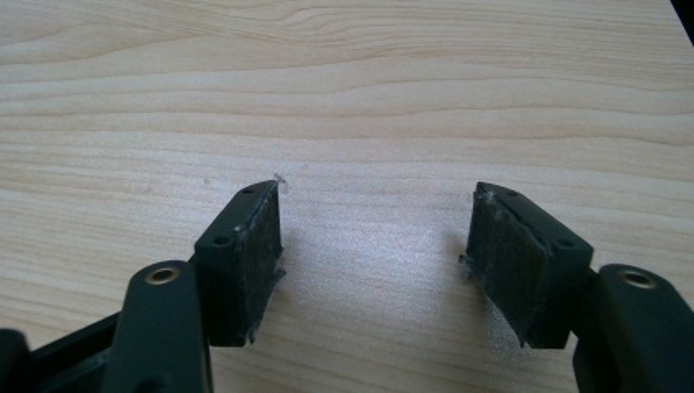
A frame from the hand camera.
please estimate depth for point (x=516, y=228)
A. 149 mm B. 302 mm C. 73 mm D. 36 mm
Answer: C.
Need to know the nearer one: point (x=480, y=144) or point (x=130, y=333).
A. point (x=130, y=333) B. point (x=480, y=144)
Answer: A.
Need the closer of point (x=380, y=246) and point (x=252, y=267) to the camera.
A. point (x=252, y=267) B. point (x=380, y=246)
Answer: A.
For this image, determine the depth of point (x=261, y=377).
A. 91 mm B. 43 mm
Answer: A.
